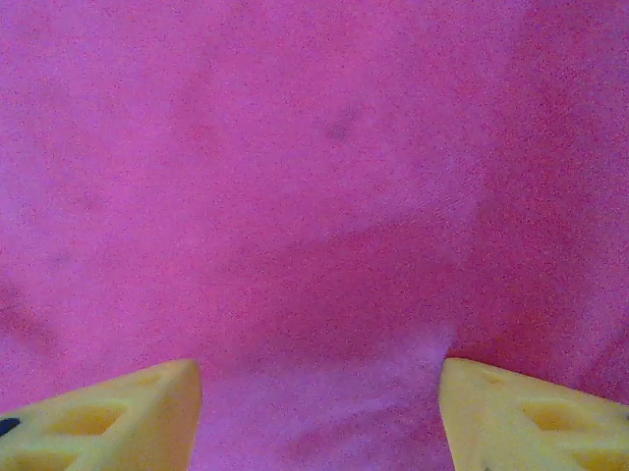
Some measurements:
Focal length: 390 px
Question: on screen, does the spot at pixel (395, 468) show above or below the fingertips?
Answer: below

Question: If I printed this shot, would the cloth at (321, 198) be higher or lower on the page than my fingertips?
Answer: higher

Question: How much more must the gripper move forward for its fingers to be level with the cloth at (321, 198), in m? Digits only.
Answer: 0.027

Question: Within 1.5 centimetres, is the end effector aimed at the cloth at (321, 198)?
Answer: no

